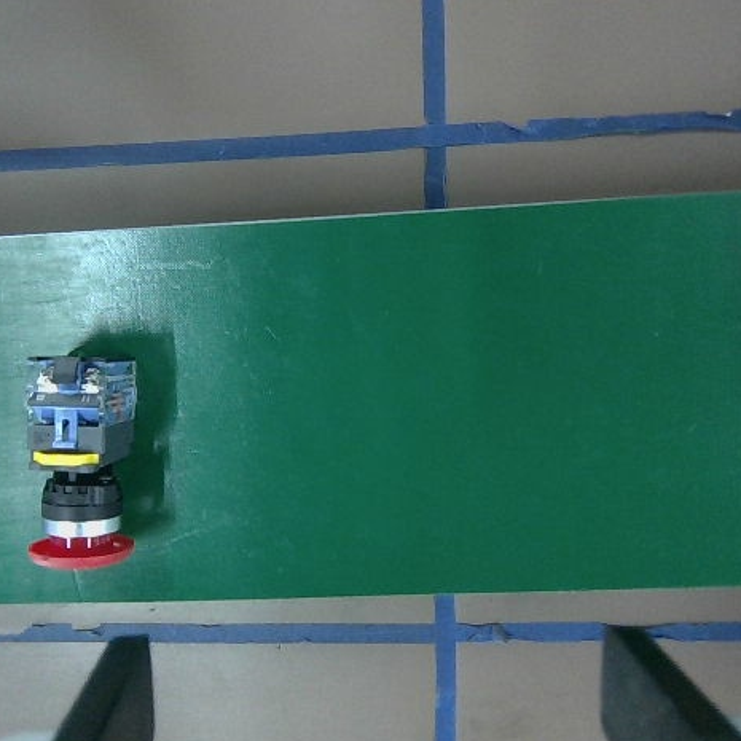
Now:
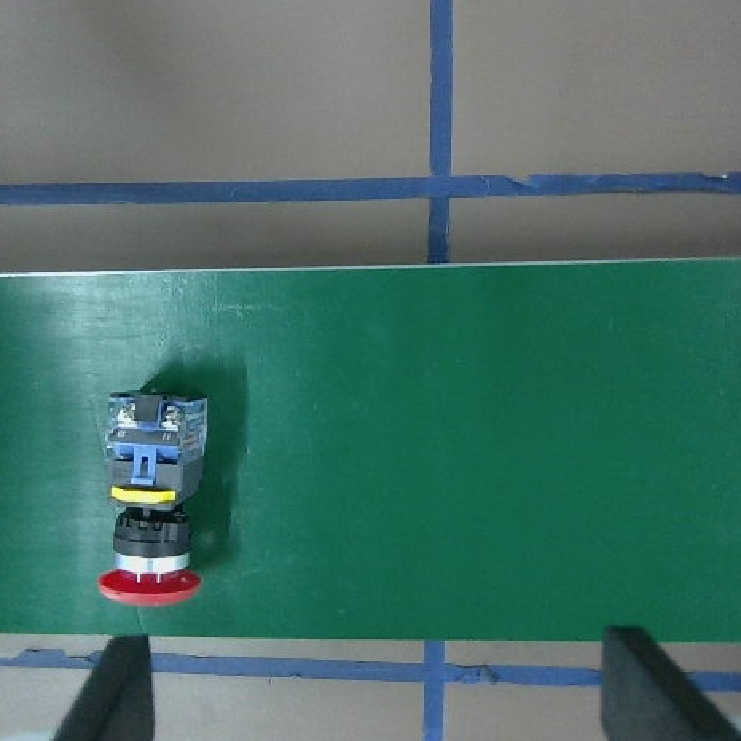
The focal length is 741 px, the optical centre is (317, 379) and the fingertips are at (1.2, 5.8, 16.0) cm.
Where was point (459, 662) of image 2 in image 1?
[471, 621]
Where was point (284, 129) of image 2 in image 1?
[272, 82]
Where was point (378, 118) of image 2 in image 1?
[369, 67]
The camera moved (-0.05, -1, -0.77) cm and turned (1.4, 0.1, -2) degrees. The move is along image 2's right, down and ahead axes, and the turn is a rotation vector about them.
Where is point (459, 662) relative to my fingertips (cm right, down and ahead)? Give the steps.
Match in image 1: (471, 621)
Lens distortion: small, but the point shifts too little to triangulate reliably
Depth by eye ≈ 37.1 cm
Right of the camera = (x - centre x) · depth / focal length = (459 - 317) · 37.1 / 741 = 7.1 cm
Down from the camera = (y - centre y) · depth / focal length = (662 - 379) · 37.1 / 741 = 14.2 cm
Offset = (right, down, depth) - fingertips = (7.1, 14.2, 37.1) - (1.2, 5.8, 16.0) = (5.9, 8.4, 21.1) cm
Would the fingertips close on that exact spot? no
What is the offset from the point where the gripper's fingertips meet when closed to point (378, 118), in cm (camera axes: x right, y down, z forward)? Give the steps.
Match in image 1: (369, 67)
Lens distortion: small
With the camera's turn undone = (369, 67) rotated by (-1.4, -0.1, 2) degrees = (378, 90)
Shift in y = 90 - 118 = -28 px
Pixels from centre = 90 - 379 = -289 px
Depth = (focal length · move down - pixels from centre · move ahead) / shift = (741 · (-1) - (-289) · (-0.77)) / (-28) = (-741 - 222.53) / (-28) = -963.53 / (-28) = 34.4 cm
Right of the camera = (x - centre x) · depth / focal length = (378 - 317) · 34.4 / 741 = 2.8 cm
Down from the camera = (y - centre y) · depth / focal length = (118 - 379) · 34.4 / 741 = -12.1 cm
Offset = (right, down, depth) - fingertips = (2.8, -12.1, 34.4) - (1.2, 5.8, 16.0) = (1.6, -17.9, 18.4) cm
Would the fingertips close on that exact spot? no
